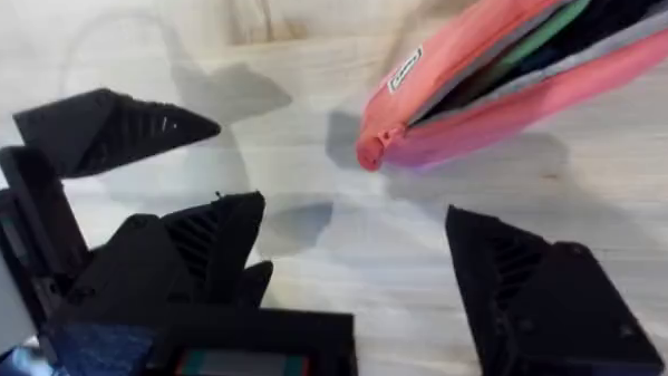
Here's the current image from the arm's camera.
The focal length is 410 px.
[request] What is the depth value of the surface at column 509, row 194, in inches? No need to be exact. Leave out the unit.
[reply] 13
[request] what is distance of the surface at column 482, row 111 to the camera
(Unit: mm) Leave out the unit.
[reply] 260
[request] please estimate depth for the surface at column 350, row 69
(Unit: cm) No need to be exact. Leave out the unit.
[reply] 34
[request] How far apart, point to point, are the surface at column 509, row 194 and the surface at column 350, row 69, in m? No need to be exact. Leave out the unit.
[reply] 0.17
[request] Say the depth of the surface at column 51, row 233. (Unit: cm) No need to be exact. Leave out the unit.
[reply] 22
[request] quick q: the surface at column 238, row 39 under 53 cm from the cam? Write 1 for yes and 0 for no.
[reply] 1
